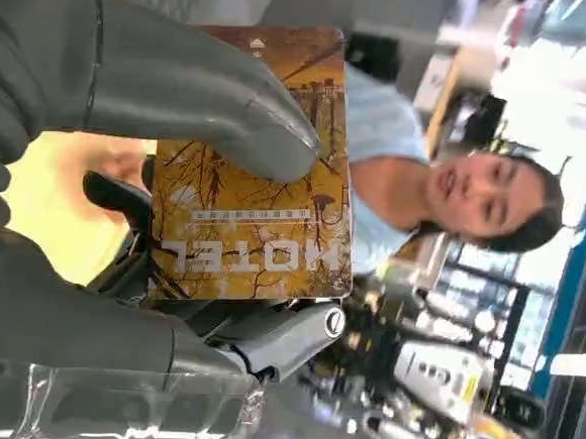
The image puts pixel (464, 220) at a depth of 77 cm.
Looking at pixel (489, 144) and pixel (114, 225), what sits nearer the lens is pixel (114, 225).
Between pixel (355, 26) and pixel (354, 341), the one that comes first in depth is pixel (354, 341).
